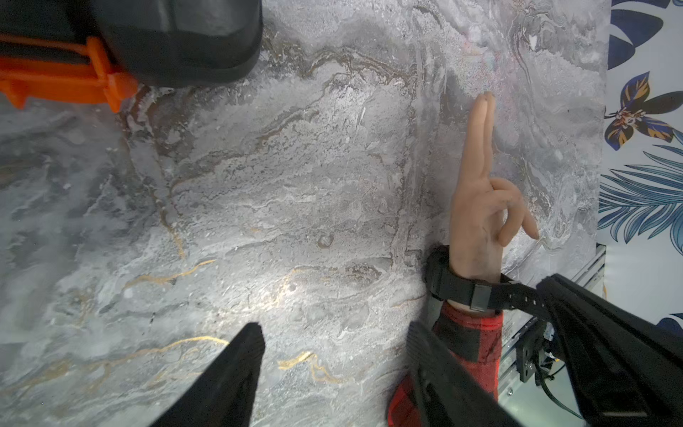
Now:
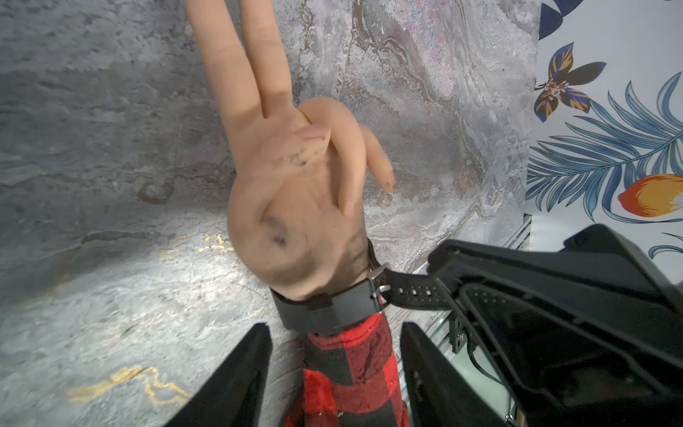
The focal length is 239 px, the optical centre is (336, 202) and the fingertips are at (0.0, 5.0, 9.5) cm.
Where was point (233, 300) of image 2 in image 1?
[358, 313]
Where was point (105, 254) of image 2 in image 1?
[301, 279]
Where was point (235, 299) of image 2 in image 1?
[359, 313]
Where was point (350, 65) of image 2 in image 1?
[438, 138]
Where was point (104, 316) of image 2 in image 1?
[297, 318]
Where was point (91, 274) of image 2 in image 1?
[294, 291]
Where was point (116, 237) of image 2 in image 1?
[306, 269]
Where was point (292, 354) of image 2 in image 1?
[391, 359]
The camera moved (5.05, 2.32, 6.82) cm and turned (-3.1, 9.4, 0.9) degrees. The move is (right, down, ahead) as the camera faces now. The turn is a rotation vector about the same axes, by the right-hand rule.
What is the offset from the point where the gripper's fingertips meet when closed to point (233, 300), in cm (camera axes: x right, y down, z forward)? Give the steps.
Match in image 1: (358, 313)
Lens distortion: small
Corrected for the turn = (358, 313) rotated by (3.1, -9.4, -0.9) degrees = (320, 297)
Disparity in x = 320 − 233 = 87 px
Pixels from centre = 320 − 336 = -16 px
Depth = (focal length × move right − pixels from centre × move ahead) ÷ disparity = (239 × 5.05 − (-16) × 6.82) ÷ 87 = (1206.95 − (-109.12)) ÷ 87 = 1316.07 ÷ 87 = 15.1 cm
Right of the camera ≈ -6.5 cm
Down from the camera ≈ 5.9 cm
From the fingertips = (right, down, depth) − fingertips = (-6.5, 5.9, 15.1) − (0.0, 5.0, 9.5) = (-6.5, 0.9, 5.6) cm
If I closed now, would that point be between the fingertips? no
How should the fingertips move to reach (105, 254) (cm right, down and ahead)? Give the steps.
Match in image 1: (301, 279)
Lens distortion: small
Corrected for the turn = (301, 279) rotated by (3.1, -9.4, -0.9) degrees = (262, 268)
Disparity in x = 262 − 105 = 157 px
Pixels from centre = 262 − 336 = -74 px
Depth = (focal length × move right − pixels from centre × move ahead) ÷ disparity = (239 × 5.05 − (-74) × 6.82) ÷ 157 = (1206.95 − (-504.68)) ÷ 157 = 1711.63 ÷ 157 = 10.9 cm
Right of the camera = (x − centre x) × depth ÷ focal length = (105 − 336) × 10.9 ÷ 239 = -10.5 cm
Down from the camera = (y − centre y) × depth ÷ focal length = (254 − 202) × 10.9 ÷ 239 = 2.4 cm
From the fingertips = (right, down, depth) − fingertips = (-10.5, 2.4, 10.9) − (0.0, 5.0, 9.5) = (-10.5, -2.6, 1.4) cm
If I closed now, would that point be between the fingertips? no
